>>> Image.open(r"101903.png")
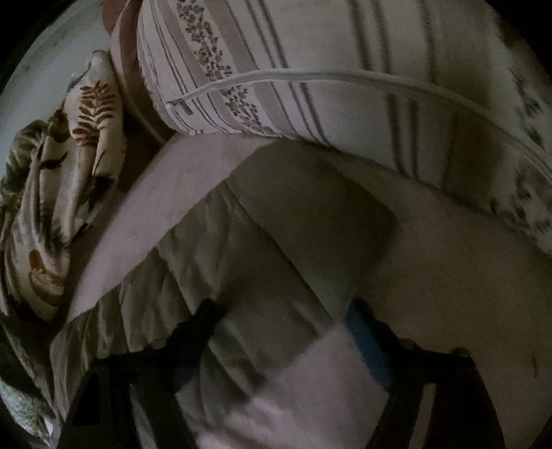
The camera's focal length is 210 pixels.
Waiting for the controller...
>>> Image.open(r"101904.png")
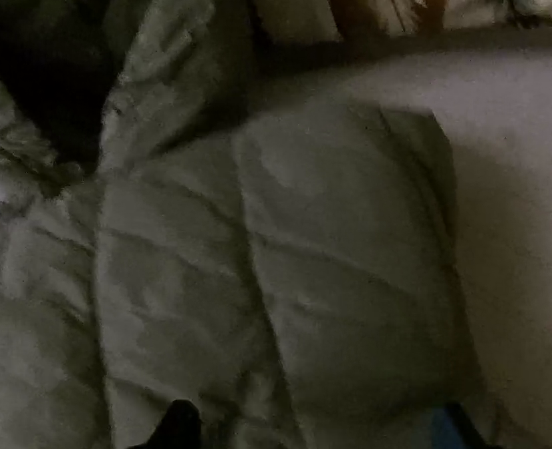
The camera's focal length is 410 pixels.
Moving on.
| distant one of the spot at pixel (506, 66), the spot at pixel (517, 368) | The spot at pixel (506, 66) |
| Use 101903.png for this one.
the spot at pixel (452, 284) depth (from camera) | 10.2 cm |
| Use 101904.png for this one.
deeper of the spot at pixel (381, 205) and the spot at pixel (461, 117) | The spot at pixel (461, 117) |
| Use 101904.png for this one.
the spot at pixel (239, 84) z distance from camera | 29.7 cm |
